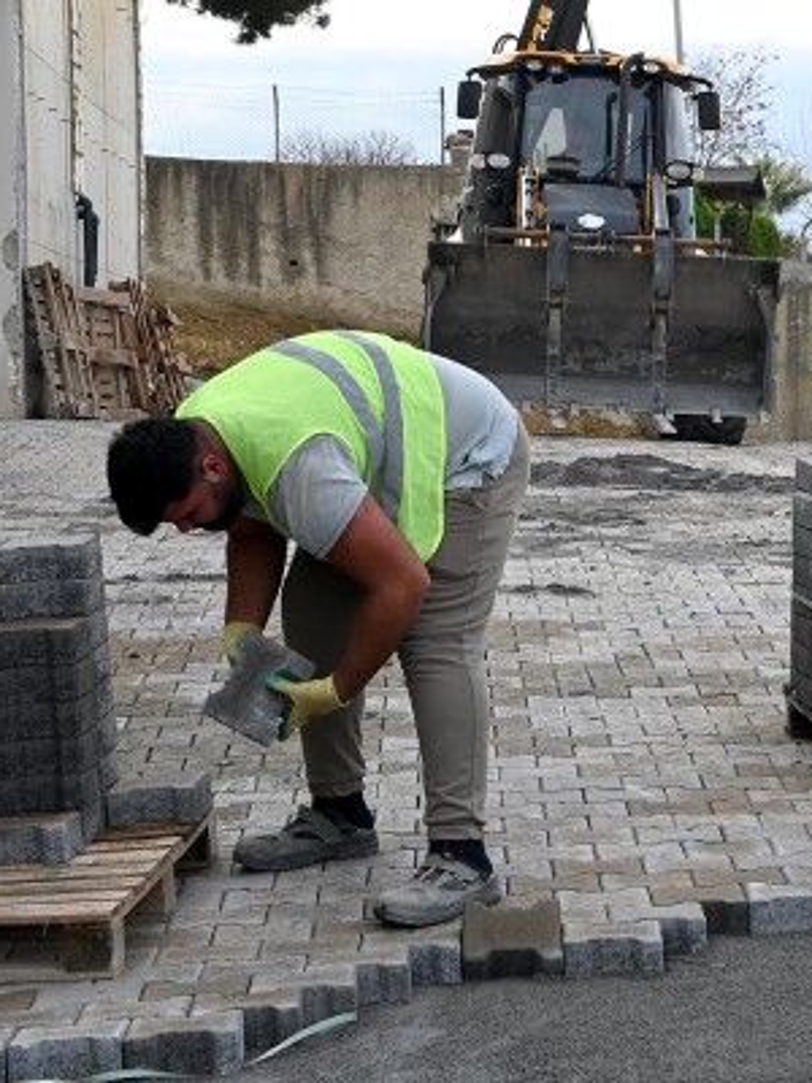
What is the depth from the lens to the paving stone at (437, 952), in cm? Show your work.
Edge pixels: (435, 927), (435, 983)
Physical span across the line of sight ≈ 13.0 cm
Span in the image = 983 − 927 = 56 px
Focal length ≈ 2360 px
Depth = focal length × physical span / span in the image = 2360 × 13.0 / 56 = 547.9 cm
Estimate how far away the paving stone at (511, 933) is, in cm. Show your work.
Edge pixels: (460, 938), (563, 938)
Physical span across the line of sight ≈ 23.9 cm
Span in the image = 563 − 460 = 103 px
Depth = focal length × physical span / span in the image = 2360 × 23.9 / 103 = 547.6 cm
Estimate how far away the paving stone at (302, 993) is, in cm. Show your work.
Edge pixels: (260, 1005), (355, 973)
Physical span across the line of sight ≈ 21.9 cm
Span in the image = √((355 − 260)² + (1005 − 973)²) = 100 px
Depth = focal length × physical span / span in the image = 2360 × 21.9 / 100 = 516.8 cm
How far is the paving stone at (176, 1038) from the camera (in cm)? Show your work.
Edge pixels: (122, 1050), (244, 1041)
Physical span across the line of sight ≈ 24.8 cm
Span in the image = √((244 − 122)² + (1050 − 1041)²) = 122 px
Depth = focal length × physical span / span in the image = 2360 × 24.8 / 122 = 479.7 cm
